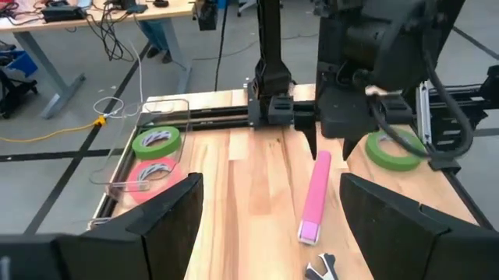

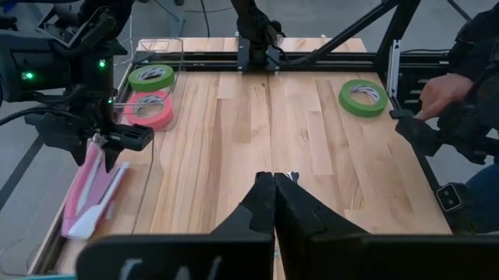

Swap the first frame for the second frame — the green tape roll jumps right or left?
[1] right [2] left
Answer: [1]
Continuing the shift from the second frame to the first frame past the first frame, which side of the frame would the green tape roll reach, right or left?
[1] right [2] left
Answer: [2]
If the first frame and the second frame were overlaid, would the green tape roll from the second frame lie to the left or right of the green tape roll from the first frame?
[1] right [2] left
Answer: [1]
